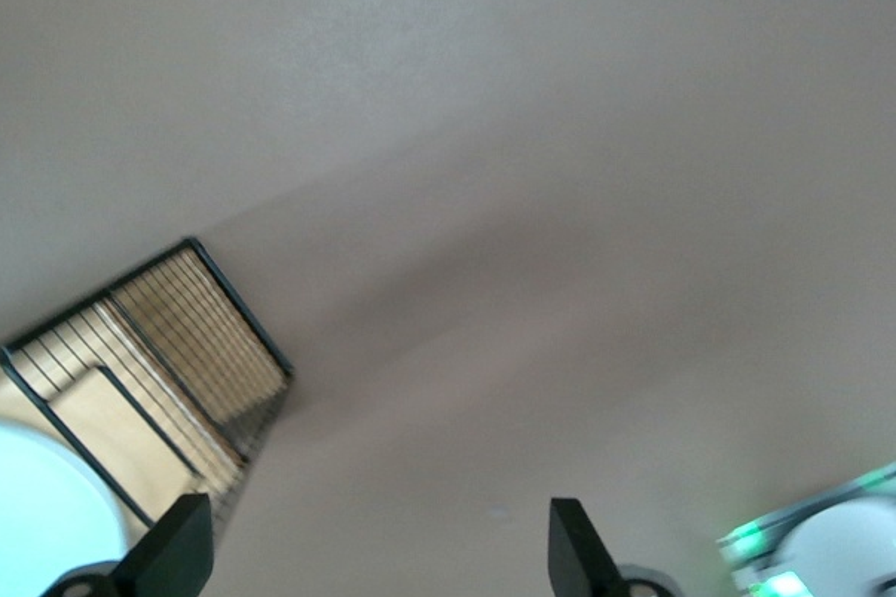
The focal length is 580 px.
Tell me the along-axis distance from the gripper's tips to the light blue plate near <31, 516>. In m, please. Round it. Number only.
0.22
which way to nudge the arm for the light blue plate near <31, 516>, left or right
left
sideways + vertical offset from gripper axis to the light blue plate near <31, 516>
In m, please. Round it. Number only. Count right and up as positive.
(-0.26, -0.11)
